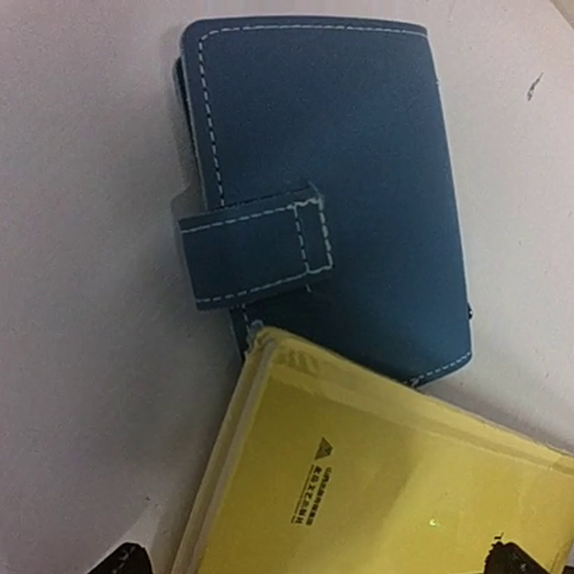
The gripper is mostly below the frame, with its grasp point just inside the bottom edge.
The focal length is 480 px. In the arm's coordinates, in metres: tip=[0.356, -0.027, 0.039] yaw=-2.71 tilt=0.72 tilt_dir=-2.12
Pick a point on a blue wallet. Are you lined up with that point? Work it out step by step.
Blue wallet: pixel (324, 184)
Where the gripper would land if lowered vertically: (285, 538)
Error right in the picture ≈ 0.014 m
Error up in the picture ≈ 0.085 m
Picture right, in the arm's axes = (cos(yaw), sin(yaw)) = (cos(-2.71), sin(-2.71)) = (-0.908, -0.418)
Picture up, in the arm's axes = (-sin(yaw), cos(yaw)) = (0.418, -0.908)
Move = error right × picture right + error up × picture up = 0.014 × (-0.908, -0.418) + 0.085 × (0.418, -0.908) = (0.023, -0.083) m
Target = tip + move = (0.356, -0.027) + (0.023, -0.083) = (0.379, -0.110) m
Distance to move = √(0.023² + (-0.083)²) = 0.086 m
Lined up (within 0.02 m)? 0.086 ≥ 0.02, so no
